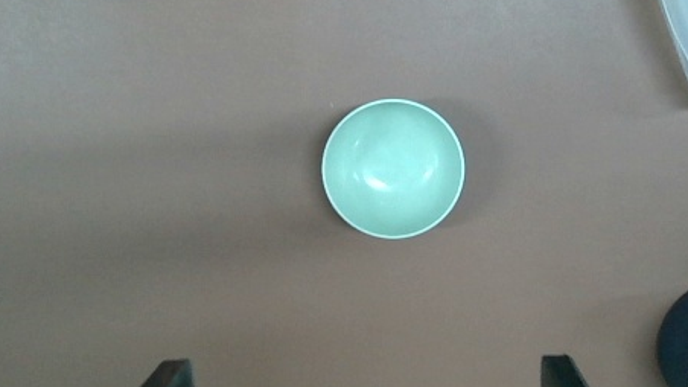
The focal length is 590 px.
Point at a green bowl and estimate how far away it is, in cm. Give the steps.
Location: (393, 154)
Opposite edges: (323, 169), (463, 169)
Span in the image = 463 - 323 = 140 px
Actual span ~ 14.0 cm
Distance = focal length * actual span / span in the image = 590 * 14.0 / 140 = 59.0 cm
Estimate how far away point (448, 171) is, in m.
0.596
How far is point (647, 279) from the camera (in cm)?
63.7
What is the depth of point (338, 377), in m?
0.653
